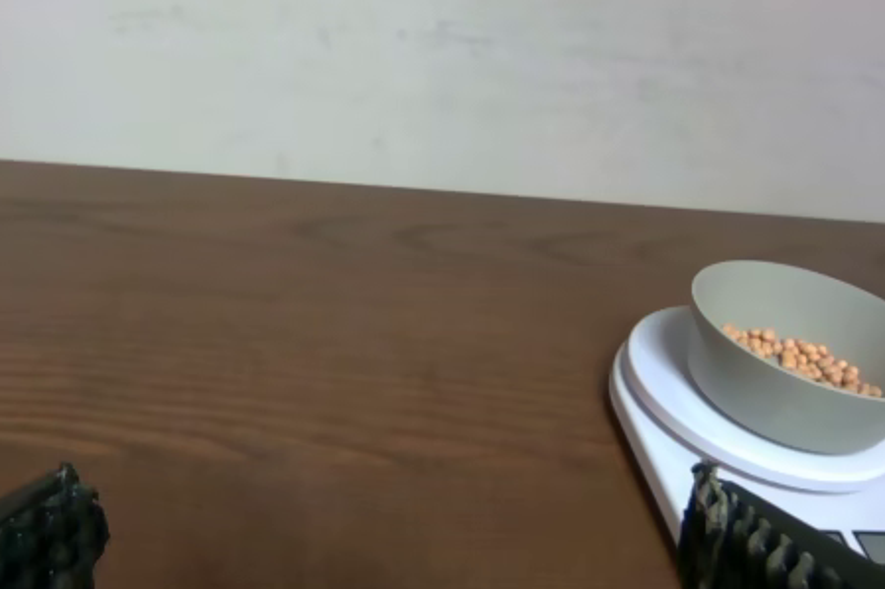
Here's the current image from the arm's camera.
### How far ahead of the fingertips is the scale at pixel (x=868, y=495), measured along the gripper's pointing direction? Round it.
0.16 m

### Which way, and how far, should the hand shift sideways to be centered on the scale? Round it.
Right: 0.22 m

### Along the approach axis, how far is the bowl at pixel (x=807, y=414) ahead of the jaws? Round it.
0.16 m

